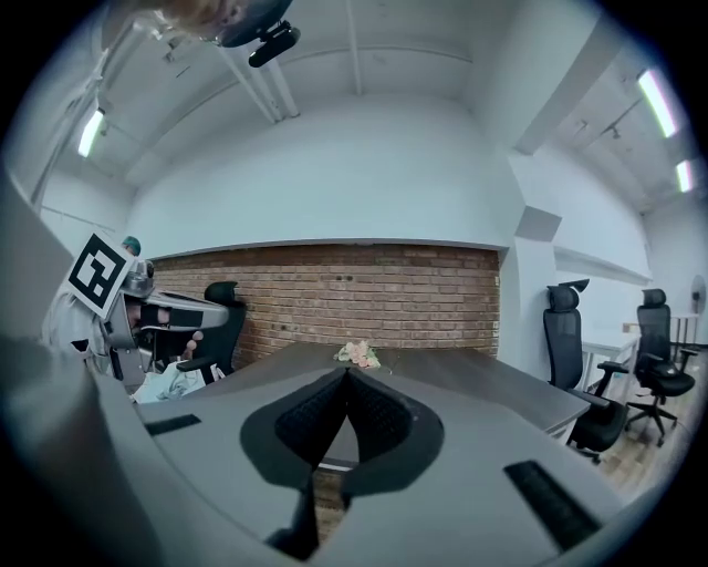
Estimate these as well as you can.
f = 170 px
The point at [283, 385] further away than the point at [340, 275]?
No

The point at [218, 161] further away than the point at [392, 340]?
Yes

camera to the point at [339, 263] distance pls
~1084 mm

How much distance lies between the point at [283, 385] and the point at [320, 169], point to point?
~1267 mm

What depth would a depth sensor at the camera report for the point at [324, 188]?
~1004 mm

